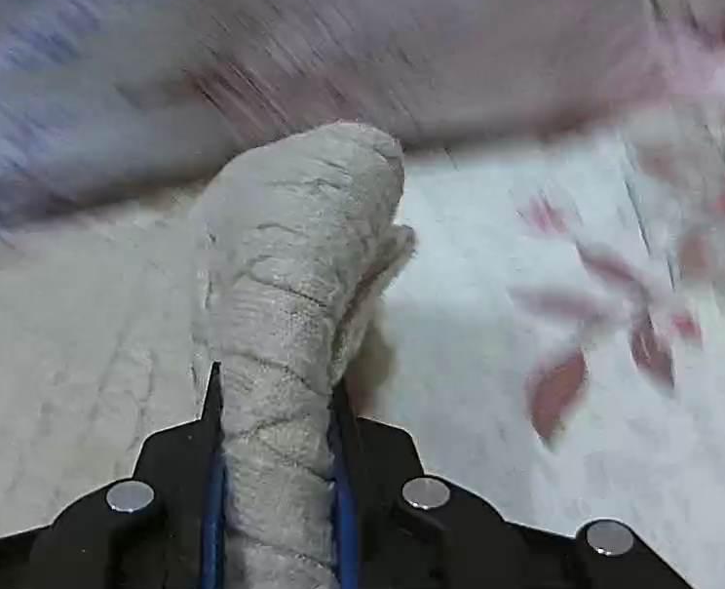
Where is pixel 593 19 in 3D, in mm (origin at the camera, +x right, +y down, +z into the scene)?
(109, -120, 238)

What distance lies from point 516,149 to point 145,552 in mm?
248

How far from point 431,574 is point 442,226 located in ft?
0.621

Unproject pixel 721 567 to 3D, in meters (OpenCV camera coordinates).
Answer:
(0.110, 0.083, 0.144)

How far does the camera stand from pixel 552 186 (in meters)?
0.256

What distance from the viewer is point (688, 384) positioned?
18.6 cm

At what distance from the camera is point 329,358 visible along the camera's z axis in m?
0.112

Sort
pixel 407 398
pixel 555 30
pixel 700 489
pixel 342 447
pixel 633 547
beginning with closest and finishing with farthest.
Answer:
1. pixel 633 547
2. pixel 342 447
3. pixel 700 489
4. pixel 407 398
5. pixel 555 30

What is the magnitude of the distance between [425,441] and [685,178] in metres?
0.172

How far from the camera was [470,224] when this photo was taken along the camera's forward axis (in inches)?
9.72

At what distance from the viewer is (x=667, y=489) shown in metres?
0.164

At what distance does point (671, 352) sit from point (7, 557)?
0.204 metres

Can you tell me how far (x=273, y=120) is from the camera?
0.263 m

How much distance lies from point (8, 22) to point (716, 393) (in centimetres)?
31.9

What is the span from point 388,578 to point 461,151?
0.767 feet

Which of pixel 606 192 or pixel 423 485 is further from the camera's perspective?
pixel 606 192

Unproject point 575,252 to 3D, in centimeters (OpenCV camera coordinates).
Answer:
(8.6, -1.5, 23.1)

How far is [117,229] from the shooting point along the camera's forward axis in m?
0.273

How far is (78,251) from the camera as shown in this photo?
10.24 inches

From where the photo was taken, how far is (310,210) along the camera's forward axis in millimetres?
119

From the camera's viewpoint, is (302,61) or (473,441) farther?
(302,61)

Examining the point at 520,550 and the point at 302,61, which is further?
the point at 302,61

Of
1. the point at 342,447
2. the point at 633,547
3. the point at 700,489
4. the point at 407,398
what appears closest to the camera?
the point at 633,547
